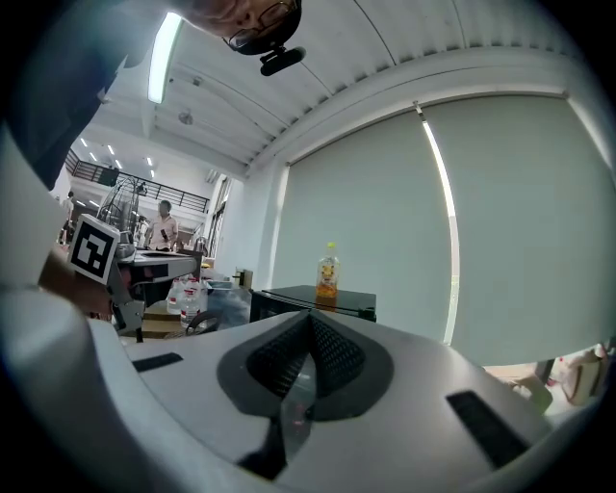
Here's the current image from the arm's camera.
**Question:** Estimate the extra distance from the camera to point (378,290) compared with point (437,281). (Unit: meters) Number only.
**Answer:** 0.24

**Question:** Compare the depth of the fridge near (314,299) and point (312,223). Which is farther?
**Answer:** point (312,223)

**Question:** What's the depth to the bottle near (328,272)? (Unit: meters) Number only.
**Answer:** 0.51

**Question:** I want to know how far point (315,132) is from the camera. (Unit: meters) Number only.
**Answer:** 1.52

